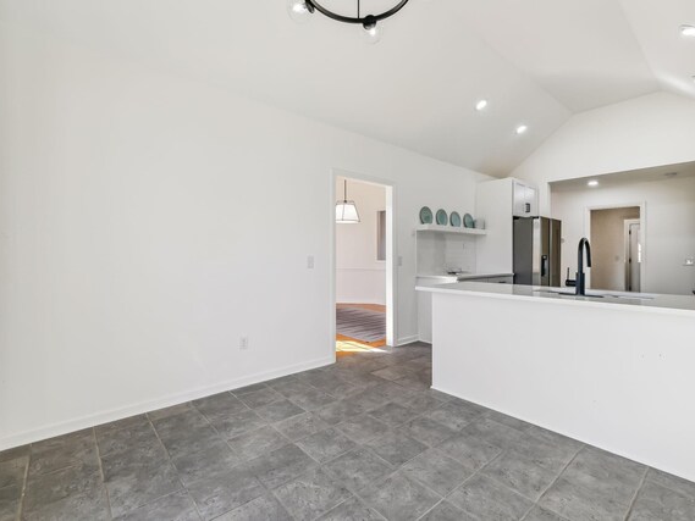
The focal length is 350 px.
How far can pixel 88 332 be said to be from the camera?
2.55m

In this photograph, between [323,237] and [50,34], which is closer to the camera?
[50,34]

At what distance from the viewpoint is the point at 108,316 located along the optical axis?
8.58 ft

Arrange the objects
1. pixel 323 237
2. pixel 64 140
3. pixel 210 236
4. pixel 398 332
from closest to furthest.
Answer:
pixel 64 140
pixel 210 236
pixel 323 237
pixel 398 332

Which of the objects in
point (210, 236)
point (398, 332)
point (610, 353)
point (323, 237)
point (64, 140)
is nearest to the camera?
point (610, 353)

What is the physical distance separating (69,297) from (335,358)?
2.41 meters

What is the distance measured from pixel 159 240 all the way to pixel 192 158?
0.73 metres

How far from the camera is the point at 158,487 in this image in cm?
184

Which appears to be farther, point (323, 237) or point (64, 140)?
point (323, 237)

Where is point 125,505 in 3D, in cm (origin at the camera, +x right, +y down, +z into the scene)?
(-105, 116, 172)

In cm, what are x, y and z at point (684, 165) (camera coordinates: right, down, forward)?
(443, -125, 440)

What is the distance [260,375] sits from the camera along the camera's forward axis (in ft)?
11.0

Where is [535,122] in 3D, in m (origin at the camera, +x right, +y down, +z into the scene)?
(2.76, -2.02, 5.00)

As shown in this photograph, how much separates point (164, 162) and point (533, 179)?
542 cm

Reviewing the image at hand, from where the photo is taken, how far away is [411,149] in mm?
4694

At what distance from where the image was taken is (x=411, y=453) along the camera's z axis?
2.08 m

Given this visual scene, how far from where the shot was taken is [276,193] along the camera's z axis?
3.45 meters

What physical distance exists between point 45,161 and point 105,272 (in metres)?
0.80

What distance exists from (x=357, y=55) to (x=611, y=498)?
3.52 metres

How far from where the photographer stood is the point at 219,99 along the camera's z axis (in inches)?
122

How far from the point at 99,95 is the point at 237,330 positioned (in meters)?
2.05

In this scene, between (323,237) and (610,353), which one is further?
(323,237)

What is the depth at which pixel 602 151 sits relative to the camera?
494cm
